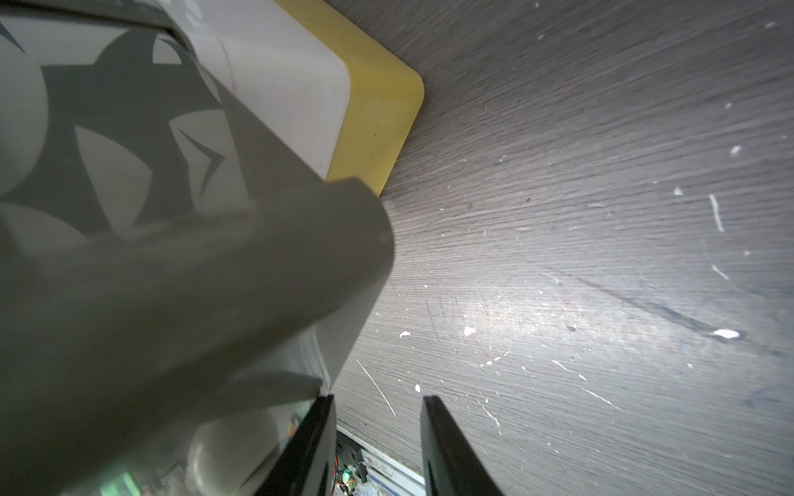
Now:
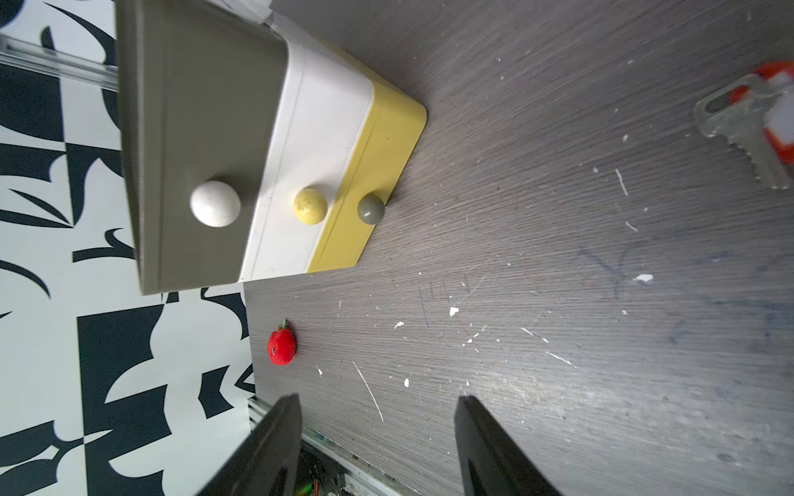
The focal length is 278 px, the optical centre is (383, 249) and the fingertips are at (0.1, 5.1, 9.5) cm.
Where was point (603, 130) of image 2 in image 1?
[701, 135]
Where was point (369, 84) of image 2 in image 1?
[341, 67]
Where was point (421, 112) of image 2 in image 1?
[417, 86]
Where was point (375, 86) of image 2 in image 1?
[349, 68]
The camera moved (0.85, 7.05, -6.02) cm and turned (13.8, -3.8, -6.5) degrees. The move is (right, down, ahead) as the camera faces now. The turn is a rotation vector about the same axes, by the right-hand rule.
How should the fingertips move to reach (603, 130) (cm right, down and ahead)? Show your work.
Match in image 1: (701, 135)
Lens distortion: small
With the camera's turn undone = (701, 135) rotated by (-13.8, 3.8, 6.5) degrees = (735, 239)
Shift in x = 735 - 603 = 132 px
Pixels from centre = 735 - 383 = 352 px
Depth = (focal length × move right - pixels from centre × move ahead) / shift = (278 × 0.85 - 352 × (-6.02)) / 132 = (236.3 - (-2119.04)) / 132 = 2355.34 / 132 = 17.8 cm
Right of the camera ≈ 14.1 cm
Down from the camera ≈ -7.2 cm
Offset = (right, down, depth) - fingertips = (14.1, -7.2, 17.8) - (0.1, 5.1, 9.5) = (14.0, -12.3, 8.3) cm
Would closing now pinch that exact spot? no
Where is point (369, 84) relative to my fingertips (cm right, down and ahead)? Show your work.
Match in image 1: (341, 67)
Lens distortion: small
With the camera's turn undone = (341, 67) rotated by (-13.8, 3.8, 6.5) degrees = (378, 150)
Shift in y = 150 - 84 = 66 px
Pixels from centre = 150 - 249 = -99 px
Depth = (focal length × move down - pixels from centre × move ahead) / shift = (278 × 7.05 - (-99) × (-6.02)) / 66 = (1959.9 - 595.98) / 66 = 1363.92 / 66 = 20.7 cm
Right of the camera ≈ -1.0 cm
Down from the camera ≈ -11.5 cm
Offset = (right, down, depth) - fingertips = (-1.0, -11.5, 20.7) - (0.1, 5.1, 9.5) = (-1.1, -16.6, 11.2) cm
Would closing now pinch that exact spot? no
